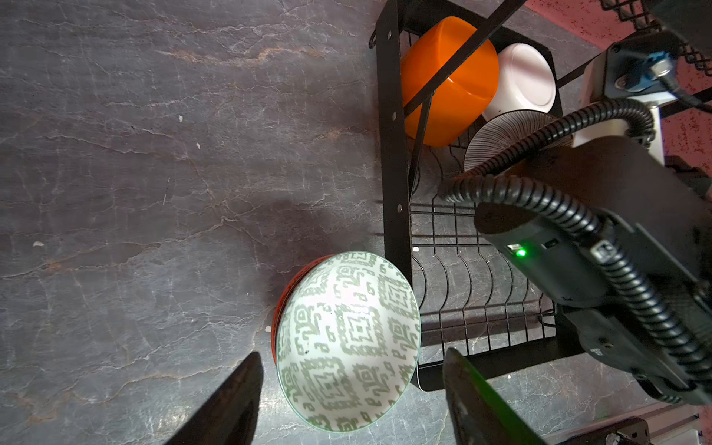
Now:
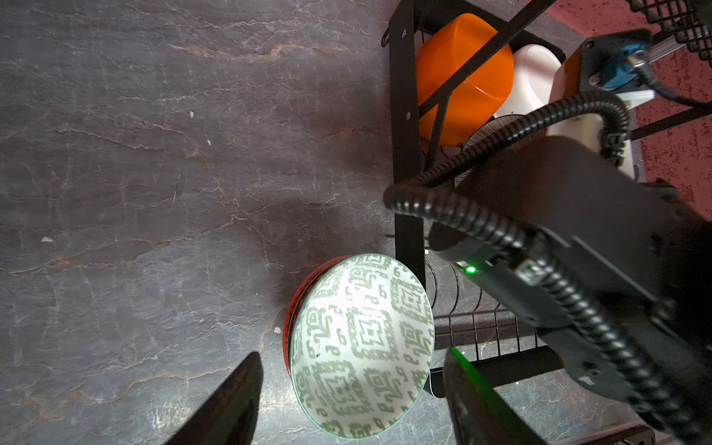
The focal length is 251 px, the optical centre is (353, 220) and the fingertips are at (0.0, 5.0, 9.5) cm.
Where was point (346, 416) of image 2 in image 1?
[334, 410]
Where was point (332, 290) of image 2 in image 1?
[320, 288]
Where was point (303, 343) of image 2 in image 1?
[291, 340]
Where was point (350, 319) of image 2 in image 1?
[339, 316]
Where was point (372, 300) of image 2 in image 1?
[361, 298]
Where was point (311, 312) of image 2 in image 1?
[299, 310]
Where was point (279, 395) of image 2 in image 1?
[270, 393]
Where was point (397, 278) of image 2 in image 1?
[383, 275]
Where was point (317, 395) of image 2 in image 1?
[305, 390]
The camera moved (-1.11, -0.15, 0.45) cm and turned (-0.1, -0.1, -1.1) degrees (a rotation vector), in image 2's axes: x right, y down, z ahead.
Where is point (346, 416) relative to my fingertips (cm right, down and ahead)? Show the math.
Same point in image 1: (334, 410)
Lens distortion: small
Without the rotation = (334, 410) rotated by (0.1, 0.1, 1.1) degrees = (331, 409)
Parallax in x = 331 - 346 = -15 px
Pixels from centre = 331 - 353 = -22 px
Depth = (focal length * move right - pixels from centre * move ahead) / parallax = (251 * (-1.11) - (-22) * 0.45) / (-15) = (-278.61 - (-9.9)) / (-15) = -268.71 / (-15) = 17.9 cm
Right of the camera ≈ -0.5 cm
Down from the camera ≈ 13.1 cm
From the fingertips = (right, down, depth) - fingertips = (-0.5, 13.1, 17.9) - (0.0, 5.0, 9.5) = (-0.5, 8.1, 8.4) cm
Between the fingers? no
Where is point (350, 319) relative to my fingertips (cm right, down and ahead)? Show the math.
Same point in image 1: (339, 316)
Lens distortion: small
Without the rotation = (339, 316) rotated by (0.1, 0.1, 1.1) degrees = (338, 315)
Parallax in x = 338 - 350 = -12 px
Pixels from centre = 338 - 353 = -15 px
Depth = (focal length * move right - pixels from centre * move ahead) / parallax = (251 * (-1.11) - (-15) * 0.45) / (-12) = (-278.61 - (-6.75)) / (-12) = -271.86 / (-12) = 22.7 cm
Right of the camera ≈ -0.3 cm
Down from the camera ≈ 8.3 cm
From the fingertips = (right, down, depth) - fingertips = (-0.3, 8.3, 22.7) - (0.0, 5.0, 9.5) = (-0.3, 3.3, 13.2) cm
Between the fingers? no
